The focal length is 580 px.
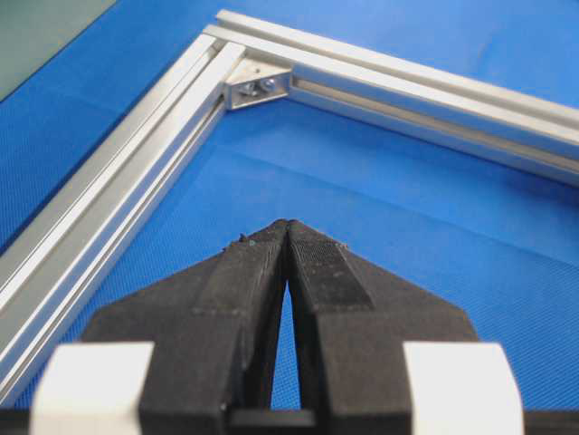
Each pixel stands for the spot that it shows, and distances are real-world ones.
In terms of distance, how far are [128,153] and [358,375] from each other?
0.748 ft

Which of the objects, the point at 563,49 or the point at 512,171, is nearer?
the point at 512,171

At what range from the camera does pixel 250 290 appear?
9.0cm

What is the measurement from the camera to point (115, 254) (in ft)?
0.83

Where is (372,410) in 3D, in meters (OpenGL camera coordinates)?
(0.010, -0.021, -0.062)

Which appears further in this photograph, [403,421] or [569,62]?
[569,62]

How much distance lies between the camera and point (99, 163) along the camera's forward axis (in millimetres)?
268

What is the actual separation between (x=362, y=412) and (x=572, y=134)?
25.9cm

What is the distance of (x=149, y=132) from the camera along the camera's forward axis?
28.6 cm

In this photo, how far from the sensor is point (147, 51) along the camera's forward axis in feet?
1.18

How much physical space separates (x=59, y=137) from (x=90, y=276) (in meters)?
0.10

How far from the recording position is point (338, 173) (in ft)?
0.98

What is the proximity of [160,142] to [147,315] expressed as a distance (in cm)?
21.1

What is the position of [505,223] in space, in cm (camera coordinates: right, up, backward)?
(11.0, -0.5, -28.1)

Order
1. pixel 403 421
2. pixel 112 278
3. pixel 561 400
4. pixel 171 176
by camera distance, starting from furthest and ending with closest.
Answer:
pixel 171 176 > pixel 112 278 > pixel 561 400 > pixel 403 421

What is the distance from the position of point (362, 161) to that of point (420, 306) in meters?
0.23

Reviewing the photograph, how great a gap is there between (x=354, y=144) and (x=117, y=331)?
0.829ft

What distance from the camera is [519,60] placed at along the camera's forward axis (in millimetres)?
372

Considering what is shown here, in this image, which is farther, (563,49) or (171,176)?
(563,49)

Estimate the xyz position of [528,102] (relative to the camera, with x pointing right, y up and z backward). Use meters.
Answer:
(0.126, 0.056, -0.289)

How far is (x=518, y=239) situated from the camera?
275 mm

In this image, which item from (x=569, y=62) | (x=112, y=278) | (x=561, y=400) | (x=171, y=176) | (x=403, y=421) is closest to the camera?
(x=403, y=421)

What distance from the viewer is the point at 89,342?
0.07 metres
